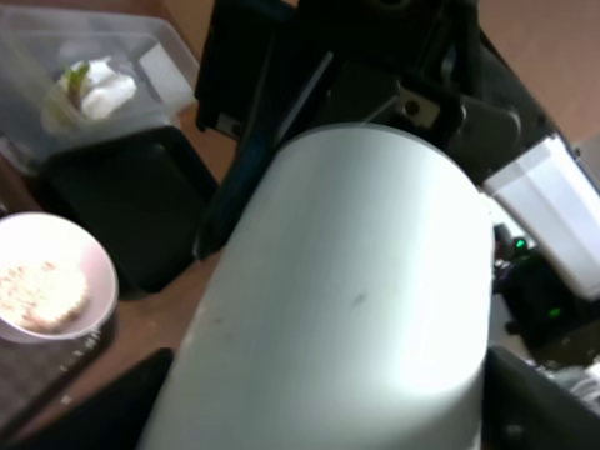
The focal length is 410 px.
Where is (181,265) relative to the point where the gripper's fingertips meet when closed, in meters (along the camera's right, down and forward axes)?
(-0.168, 0.023, 0.481)

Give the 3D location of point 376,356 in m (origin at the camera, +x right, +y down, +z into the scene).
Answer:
(0.013, 0.021, 0.065)

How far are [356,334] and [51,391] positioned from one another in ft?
1.312

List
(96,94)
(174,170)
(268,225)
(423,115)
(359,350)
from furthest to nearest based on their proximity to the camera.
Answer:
(174,170), (96,94), (423,115), (268,225), (359,350)

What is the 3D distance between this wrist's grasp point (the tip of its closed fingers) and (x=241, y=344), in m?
0.032

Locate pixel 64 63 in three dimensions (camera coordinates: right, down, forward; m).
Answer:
(-0.316, -0.217, 0.560)

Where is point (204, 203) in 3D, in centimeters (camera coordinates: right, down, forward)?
(-15.8, -3.6, 68.6)

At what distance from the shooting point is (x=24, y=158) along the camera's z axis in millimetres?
450

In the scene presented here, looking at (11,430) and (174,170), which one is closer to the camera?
(11,430)

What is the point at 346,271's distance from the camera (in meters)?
0.075

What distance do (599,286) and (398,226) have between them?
13.01 inches

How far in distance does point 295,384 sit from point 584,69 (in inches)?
32.26

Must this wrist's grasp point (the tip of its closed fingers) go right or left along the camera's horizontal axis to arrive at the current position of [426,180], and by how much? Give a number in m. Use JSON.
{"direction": "right", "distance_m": 0.024}

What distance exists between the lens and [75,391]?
0.387 metres

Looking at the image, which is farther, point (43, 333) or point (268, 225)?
point (43, 333)

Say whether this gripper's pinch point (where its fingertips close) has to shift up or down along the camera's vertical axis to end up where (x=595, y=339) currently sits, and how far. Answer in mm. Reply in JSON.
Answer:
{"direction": "down", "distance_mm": 65}

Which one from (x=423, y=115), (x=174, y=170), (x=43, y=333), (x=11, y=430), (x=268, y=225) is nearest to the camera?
(x=268, y=225)

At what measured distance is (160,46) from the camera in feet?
2.199

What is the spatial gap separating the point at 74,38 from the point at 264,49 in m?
0.503

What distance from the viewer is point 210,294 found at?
0.085 metres

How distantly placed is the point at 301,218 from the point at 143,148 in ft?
1.959

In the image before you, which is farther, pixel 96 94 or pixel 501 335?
pixel 96 94

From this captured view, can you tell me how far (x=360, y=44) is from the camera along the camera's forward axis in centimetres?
13.2

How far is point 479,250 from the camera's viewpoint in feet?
0.294

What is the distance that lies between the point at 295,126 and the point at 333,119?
0.46 inches

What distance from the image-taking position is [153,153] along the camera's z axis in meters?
0.637

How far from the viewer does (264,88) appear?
11.8 centimetres
